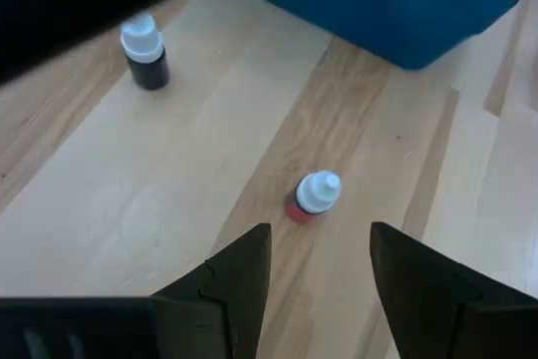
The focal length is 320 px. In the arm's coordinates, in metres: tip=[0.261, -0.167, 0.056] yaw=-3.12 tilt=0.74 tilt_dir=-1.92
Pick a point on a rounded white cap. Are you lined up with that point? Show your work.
Rounded white cap: at (315, 195)
Spot straight below the gripper: (274, 258)
Offset right in the image ~ 0.008 m
Offset up in the image ~ 0.024 m
Image right, in the arm's axes = (cos(yaw), sin(yaw)) = (cos(-3.12), sin(-3.12)) = (-1.000, -0.022)
Image up, in the arm's axes = (-sin(yaw), cos(yaw)) = (0.022, -1.000)
Move = offset right * image right + offset up * image up = 0.008 * (-1.000, -0.022) + 0.024 * (0.022, -1.000) = (-0.007, -0.024) m
New position = tip + move = (0.261, -0.167) + (-0.007, -0.024) = (0.254, -0.191) m
Distance to move = sqrt((-0.007)**2 + (-0.024)**2) = 0.025 m
Lined up (within 0.02 m)? 0.025 >= 0.02, so no
